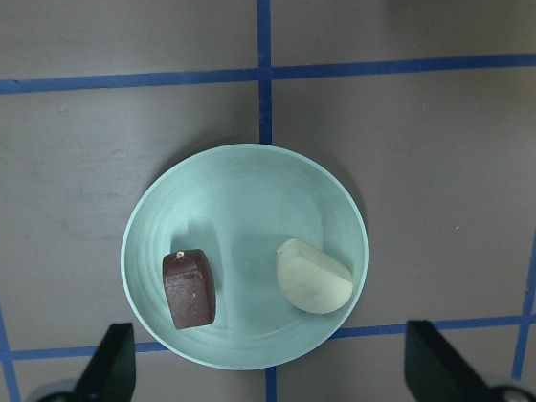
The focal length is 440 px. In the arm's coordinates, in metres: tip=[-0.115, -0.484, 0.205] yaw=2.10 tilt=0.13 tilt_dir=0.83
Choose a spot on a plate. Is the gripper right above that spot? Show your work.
Plate: at (233, 201)
Where the gripper would land: (239, 186)
Offset right in the picture: about -0.005 m
Offset up in the picture: about -0.013 m
Picture right, in the arm's axes = (cos(yaw), sin(yaw)) = (cos(2.10), sin(2.10)) = (-0.505, 0.863)
Picture up, in the arm's axes = (-sin(yaw), cos(yaw)) = (-0.863, -0.505)
Move = offset right * picture right + offset up * picture up = -0.005 * (-0.505, 0.863) + (-0.013) * (-0.863, -0.505) = (0.014, 0.002) m
New position = tip + move = (-0.115, -0.484) + (0.014, 0.002) = (-0.101, -0.482) m
Distance to move = sqrt(0.014^2 + 0.002^2) = 0.014 m
Lined up (within 0.02 m)? 0.014 < 0.02, so yes
